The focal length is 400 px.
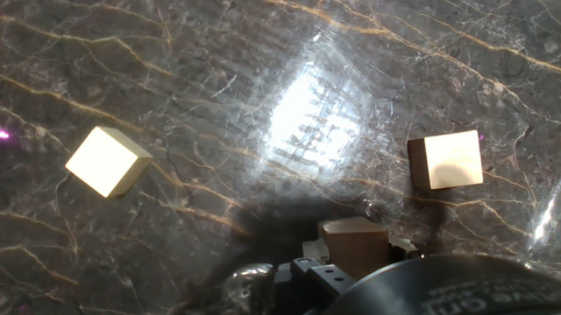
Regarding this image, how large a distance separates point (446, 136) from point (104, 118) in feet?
0.693

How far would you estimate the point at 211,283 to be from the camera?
10.08 inches

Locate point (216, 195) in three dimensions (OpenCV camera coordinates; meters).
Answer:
(-0.045, 0.023, 0.257)

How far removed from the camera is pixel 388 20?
25.8 centimetres

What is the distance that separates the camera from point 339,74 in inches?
10.14

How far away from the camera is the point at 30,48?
0.841 ft

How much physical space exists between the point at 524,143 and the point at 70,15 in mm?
305

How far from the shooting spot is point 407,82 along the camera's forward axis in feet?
0.846

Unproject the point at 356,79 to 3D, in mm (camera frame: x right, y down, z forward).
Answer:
(45, -53, 258)

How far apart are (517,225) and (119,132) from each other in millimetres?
262

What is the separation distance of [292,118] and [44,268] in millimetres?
186

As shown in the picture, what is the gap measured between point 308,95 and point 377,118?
4.7 centimetres

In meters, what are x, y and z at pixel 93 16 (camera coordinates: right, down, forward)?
(-0.124, -0.093, 0.257)

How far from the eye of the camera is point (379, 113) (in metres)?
0.258

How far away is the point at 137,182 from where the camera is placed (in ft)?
0.841

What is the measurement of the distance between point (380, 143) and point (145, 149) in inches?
5.99

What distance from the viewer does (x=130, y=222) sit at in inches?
10.08

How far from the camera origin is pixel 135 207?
25.6 centimetres
